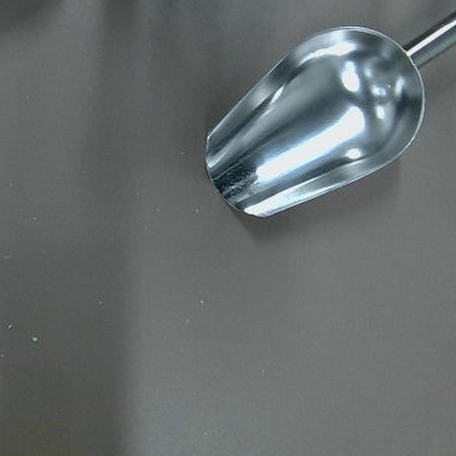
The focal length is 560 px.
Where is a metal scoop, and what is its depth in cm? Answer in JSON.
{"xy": [335, 111], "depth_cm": 37.5}
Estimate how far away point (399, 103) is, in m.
0.365
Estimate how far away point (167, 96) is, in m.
0.406
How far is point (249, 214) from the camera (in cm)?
39.4
